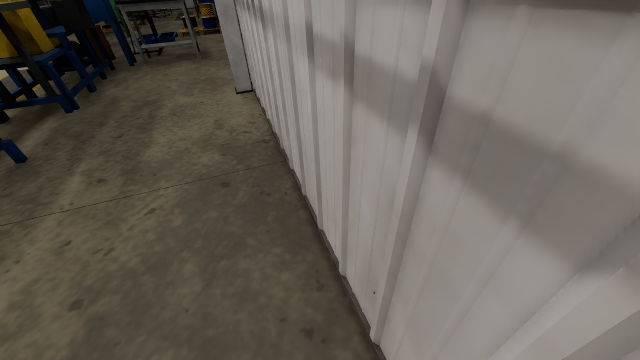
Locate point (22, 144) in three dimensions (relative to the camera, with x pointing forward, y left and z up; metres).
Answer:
(2.484, 2.839, 0.339)

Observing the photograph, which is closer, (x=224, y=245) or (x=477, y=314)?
(x=477, y=314)

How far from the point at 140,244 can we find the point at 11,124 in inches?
114.44

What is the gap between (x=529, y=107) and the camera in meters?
0.28

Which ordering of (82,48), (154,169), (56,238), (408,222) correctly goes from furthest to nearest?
(82,48)
(154,169)
(56,238)
(408,222)

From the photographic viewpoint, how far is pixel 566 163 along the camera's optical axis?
10.15 inches

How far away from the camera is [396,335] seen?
0.80 m

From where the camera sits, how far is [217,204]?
1713 mm

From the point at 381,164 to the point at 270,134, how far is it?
1.95 meters

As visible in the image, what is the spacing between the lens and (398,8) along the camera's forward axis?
1.416 ft

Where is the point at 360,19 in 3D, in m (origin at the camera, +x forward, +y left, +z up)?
(0.551, -0.086, 0.340)

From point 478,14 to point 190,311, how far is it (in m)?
1.40

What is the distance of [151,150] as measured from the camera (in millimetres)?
2292

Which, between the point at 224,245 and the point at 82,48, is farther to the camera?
the point at 82,48

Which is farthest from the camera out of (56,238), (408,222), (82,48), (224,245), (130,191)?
(82,48)

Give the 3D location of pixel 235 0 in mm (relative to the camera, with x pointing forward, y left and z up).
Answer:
(2688, 873, 1853)

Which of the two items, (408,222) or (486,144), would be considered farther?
(408,222)

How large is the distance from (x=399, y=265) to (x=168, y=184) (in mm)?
1814

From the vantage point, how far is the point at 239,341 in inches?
42.01

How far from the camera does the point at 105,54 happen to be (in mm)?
4280

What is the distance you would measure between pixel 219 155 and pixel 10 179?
1602mm

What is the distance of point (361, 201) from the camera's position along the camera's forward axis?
80.1 cm

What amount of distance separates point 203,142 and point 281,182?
39.16 inches
